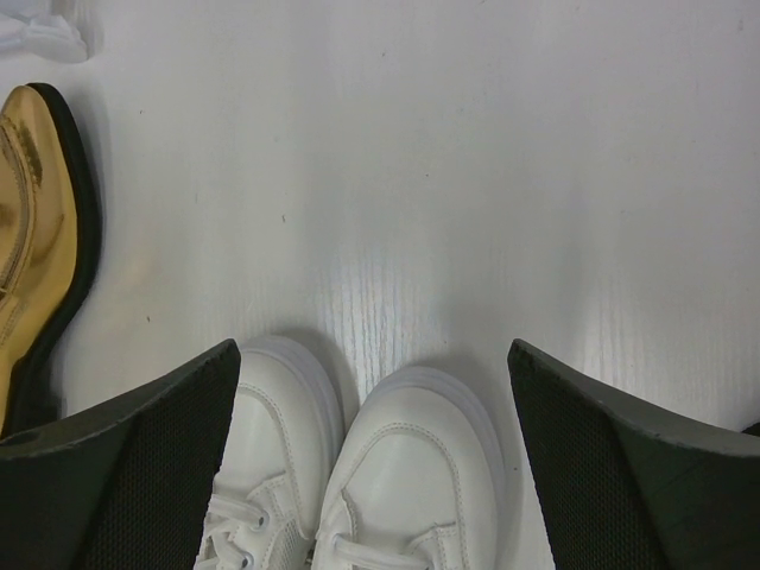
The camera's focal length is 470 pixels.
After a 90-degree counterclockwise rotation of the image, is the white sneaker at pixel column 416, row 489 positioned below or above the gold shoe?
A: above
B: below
A
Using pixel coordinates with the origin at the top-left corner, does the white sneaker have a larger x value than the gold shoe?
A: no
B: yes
B
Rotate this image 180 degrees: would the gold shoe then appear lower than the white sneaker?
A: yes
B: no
A
